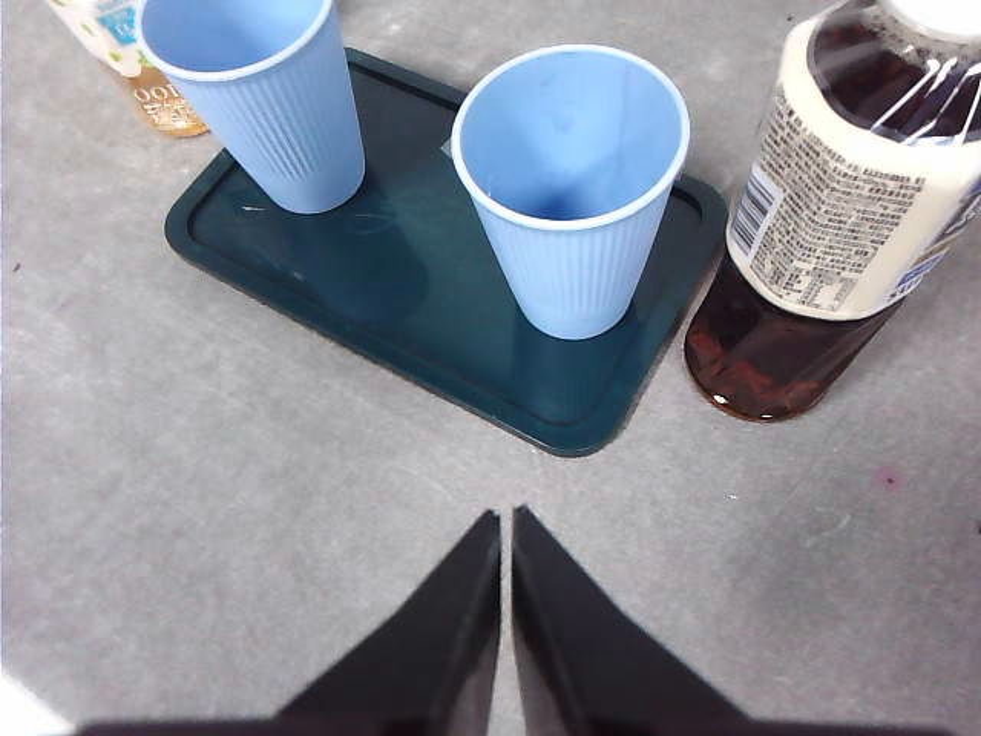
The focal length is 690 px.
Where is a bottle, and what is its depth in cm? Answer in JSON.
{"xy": [863, 187], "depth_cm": 17.0}
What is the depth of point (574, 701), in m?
0.070
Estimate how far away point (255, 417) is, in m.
0.329
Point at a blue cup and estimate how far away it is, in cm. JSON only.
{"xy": [570, 137], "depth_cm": 29.1}
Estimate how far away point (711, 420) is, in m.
0.311
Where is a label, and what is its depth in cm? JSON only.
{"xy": [846, 215], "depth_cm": 18.0}
